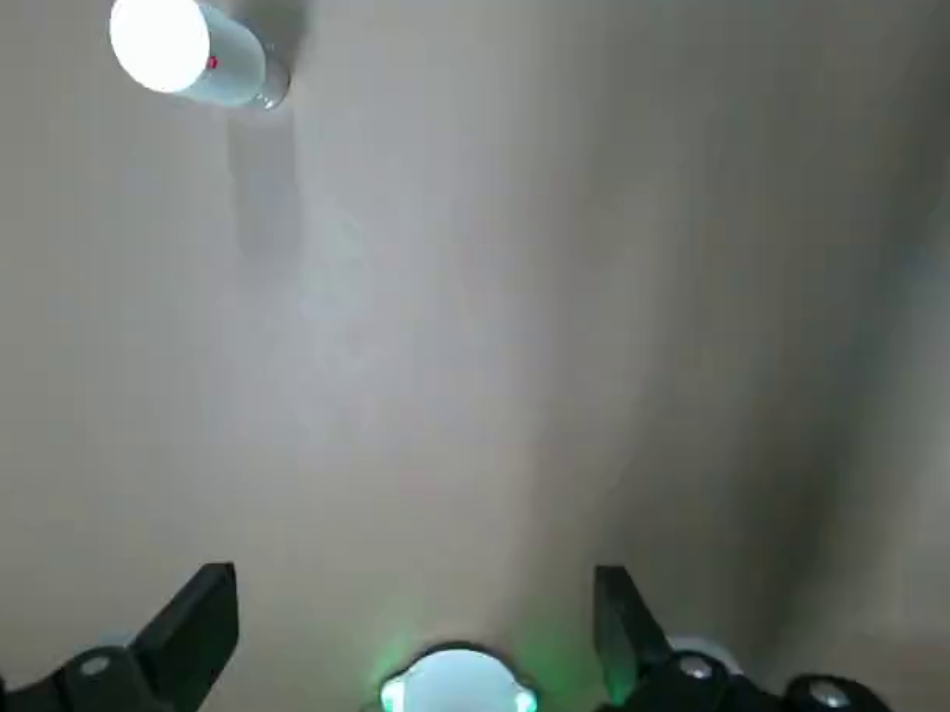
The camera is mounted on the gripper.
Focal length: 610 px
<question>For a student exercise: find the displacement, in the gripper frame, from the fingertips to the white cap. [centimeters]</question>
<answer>left: 17.0cm; up: 22.9cm; forward: 23.0cm</answer>
